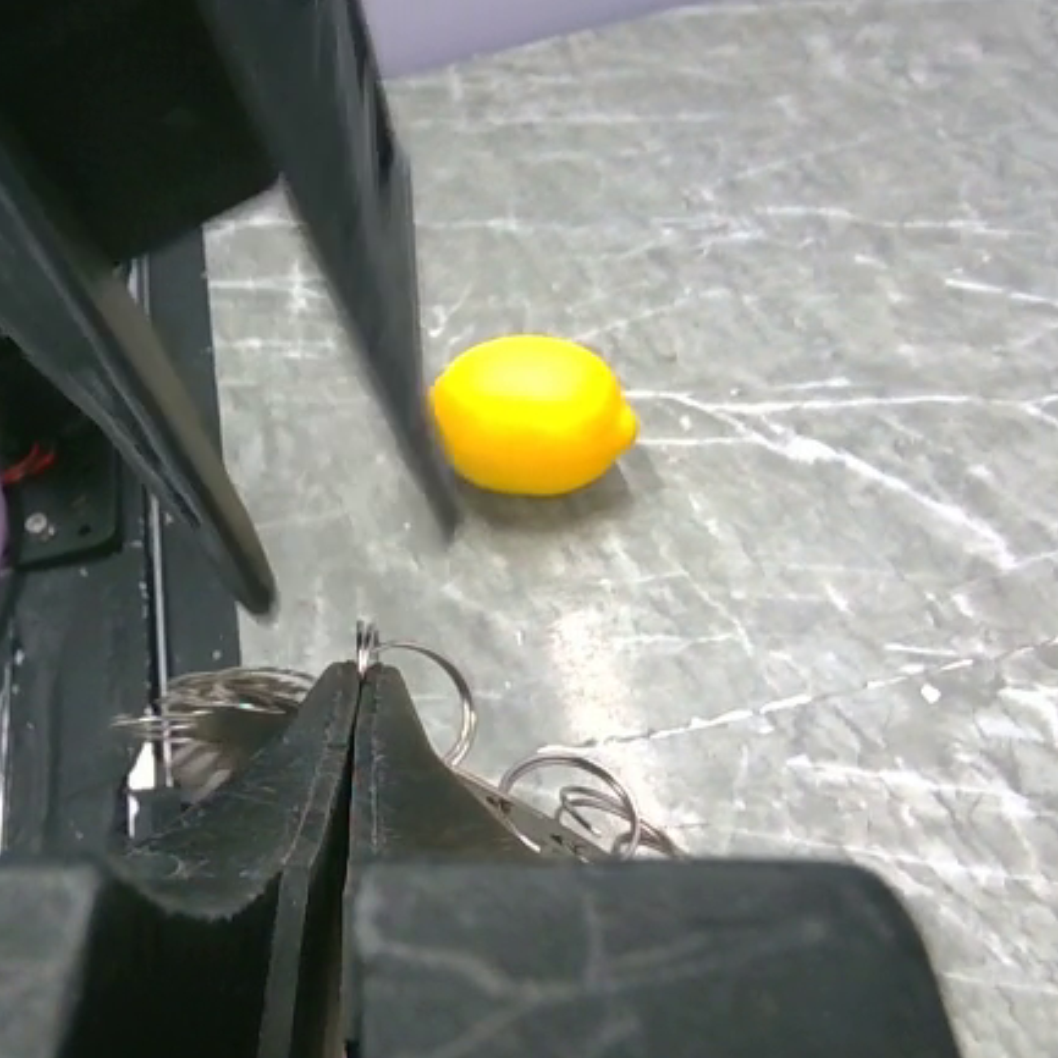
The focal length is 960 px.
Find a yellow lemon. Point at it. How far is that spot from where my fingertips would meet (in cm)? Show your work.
Where the fingertips would meet: at (360, 686), depth ≈ 14.9 cm
Yellow lemon: at (536, 419), depth ≈ 38.8 cm
Ahead = object depth − fingertip depth = 38.8 − 14.9 = 23.9 cm
Right of the fingertips ≈ 6.2 cm
Down from the fingertips ≈ -7.8 cm
Total distance = √(ahead² + right² + down²) = √(23.9² + 6.2² + (-7.8)²) = 25.9 cm
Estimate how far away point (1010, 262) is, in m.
0.466
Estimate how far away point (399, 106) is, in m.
0.634
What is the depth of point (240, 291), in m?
0.550
